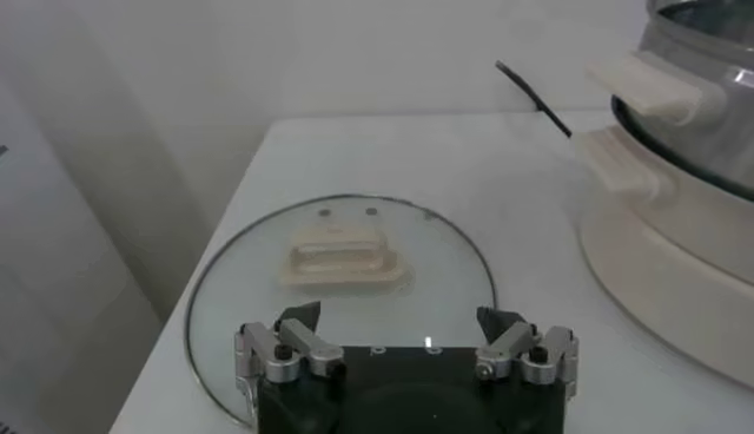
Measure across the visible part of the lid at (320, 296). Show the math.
Physical span ≈ 27.9 cm
Edge pixels: (185, 341), (474, 246)
Span in pixels = √((474 − 185)² + (341 − 246)²) = 304 px
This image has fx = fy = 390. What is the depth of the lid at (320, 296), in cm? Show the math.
Depth = focal length × physical span ÷ span in pixels = 390 × 27.9 ÷ 304 = 35.8 cm
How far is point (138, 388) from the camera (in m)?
0.298
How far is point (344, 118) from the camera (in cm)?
63.6
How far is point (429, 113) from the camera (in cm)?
64.0
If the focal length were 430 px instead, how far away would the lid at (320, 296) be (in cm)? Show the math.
Depth = focal length × physical span ÷ span in pixels = 430 × 27.9 ÷ 304 = 39.5 cm
